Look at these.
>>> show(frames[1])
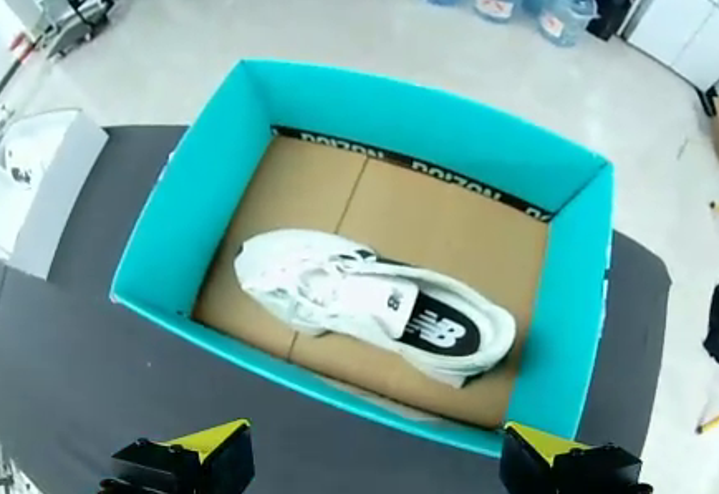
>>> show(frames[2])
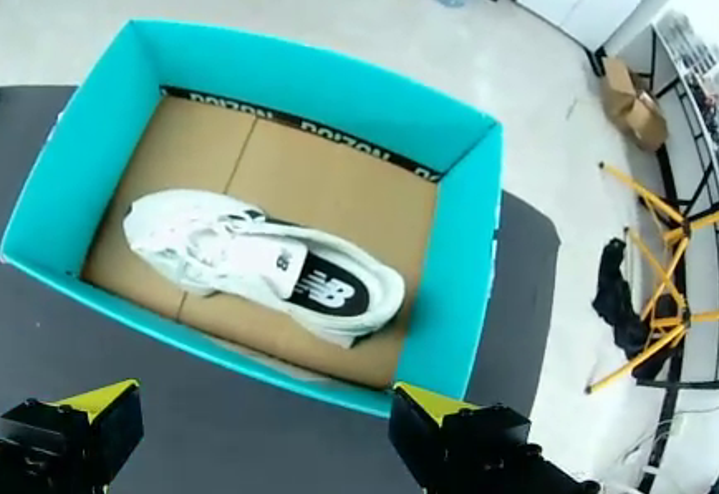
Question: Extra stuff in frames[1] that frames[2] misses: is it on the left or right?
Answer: Left

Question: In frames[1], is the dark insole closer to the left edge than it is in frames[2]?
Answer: No

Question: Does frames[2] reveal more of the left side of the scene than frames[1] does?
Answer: No

